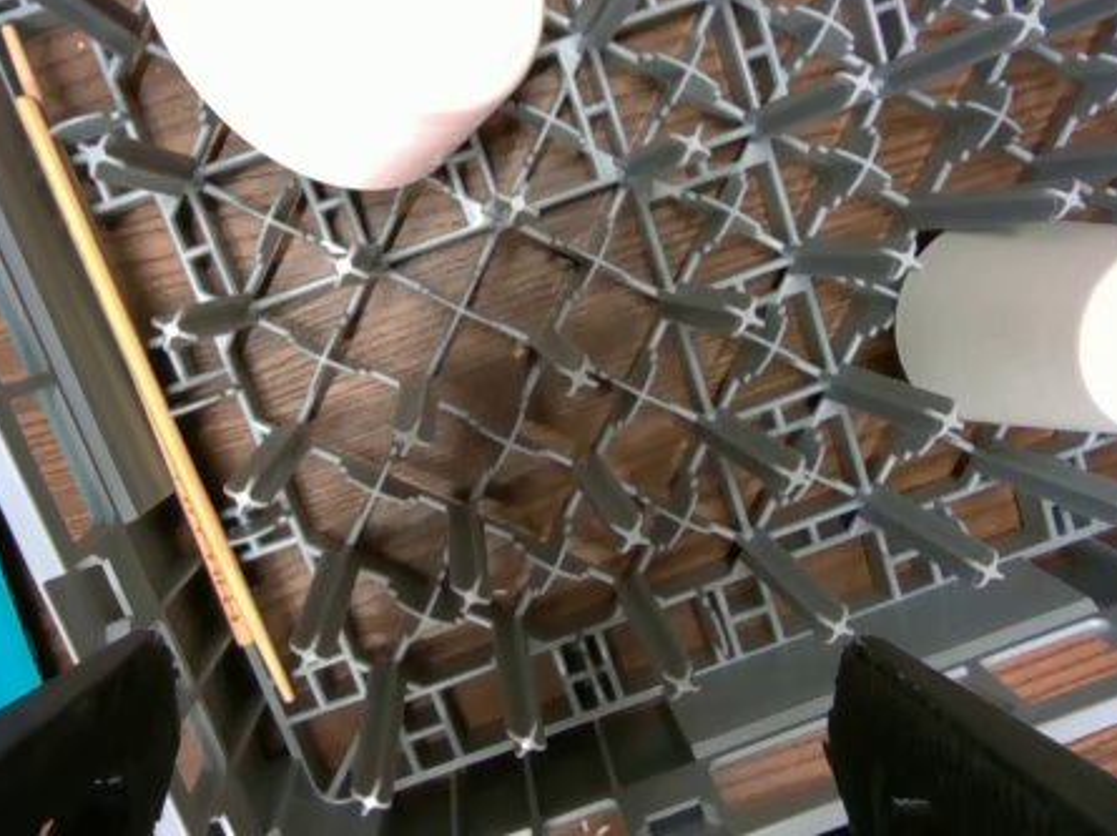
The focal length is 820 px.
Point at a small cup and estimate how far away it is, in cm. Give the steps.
Location: (1085, 332)
Edges: (1076, 429), (1094, 224)
Size in pixels = √((1094 − 1076)² + (429 − 224)²) = 206 px
Actual size ≈ 6.1 cm
Distance from the camera = focal length × actual size / size in pixels = 820 × 6.1 / 206 = 24.3 cm
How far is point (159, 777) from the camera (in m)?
0.091
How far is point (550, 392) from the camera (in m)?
0.330
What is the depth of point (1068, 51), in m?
0.306
